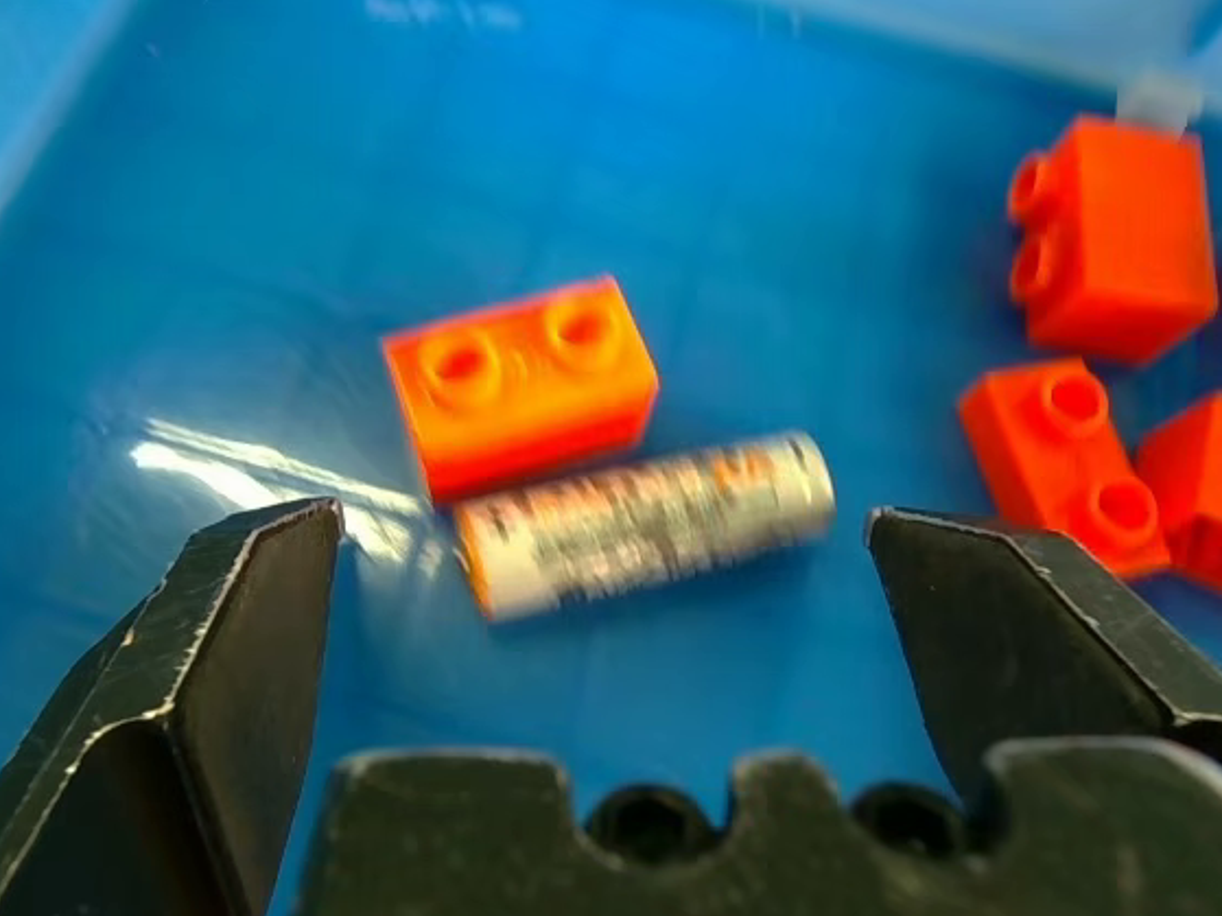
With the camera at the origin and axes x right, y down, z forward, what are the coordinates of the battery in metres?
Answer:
(0.004, 0.004, 0.104)
